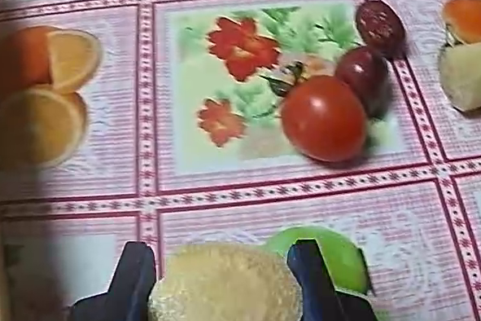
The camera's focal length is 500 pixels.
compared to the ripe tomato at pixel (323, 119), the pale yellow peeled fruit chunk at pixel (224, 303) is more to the left in this shot.
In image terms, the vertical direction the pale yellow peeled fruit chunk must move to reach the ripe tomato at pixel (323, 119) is up.
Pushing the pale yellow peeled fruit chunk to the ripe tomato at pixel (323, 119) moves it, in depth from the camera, farther
